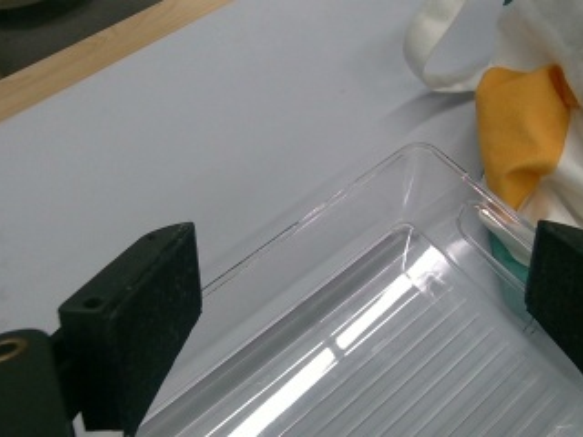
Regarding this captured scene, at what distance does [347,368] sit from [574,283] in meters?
0.15

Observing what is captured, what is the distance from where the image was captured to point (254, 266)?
0.816 ft

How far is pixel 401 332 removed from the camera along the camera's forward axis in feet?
0.70

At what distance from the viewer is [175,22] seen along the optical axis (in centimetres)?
42.9

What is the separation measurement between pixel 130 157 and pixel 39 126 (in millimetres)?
97

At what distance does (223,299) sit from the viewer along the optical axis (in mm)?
241

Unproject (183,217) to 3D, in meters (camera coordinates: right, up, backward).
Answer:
(-0.073, 0.001, -0.276)

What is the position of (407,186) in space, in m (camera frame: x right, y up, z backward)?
(0.078, 0.021, -0.261)

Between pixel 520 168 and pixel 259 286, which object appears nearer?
pixel 520 168

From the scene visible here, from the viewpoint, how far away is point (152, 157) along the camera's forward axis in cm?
30.9

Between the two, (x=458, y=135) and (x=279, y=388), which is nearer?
(x=279, y=388)

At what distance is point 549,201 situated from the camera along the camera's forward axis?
0.654ft

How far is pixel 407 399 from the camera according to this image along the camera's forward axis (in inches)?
7.76

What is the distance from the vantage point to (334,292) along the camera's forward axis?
232mm

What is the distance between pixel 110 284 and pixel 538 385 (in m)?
0.21

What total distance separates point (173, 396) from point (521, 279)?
7.78 inches

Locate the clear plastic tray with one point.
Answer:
(409, 172)

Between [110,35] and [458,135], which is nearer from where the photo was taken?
[458,135]
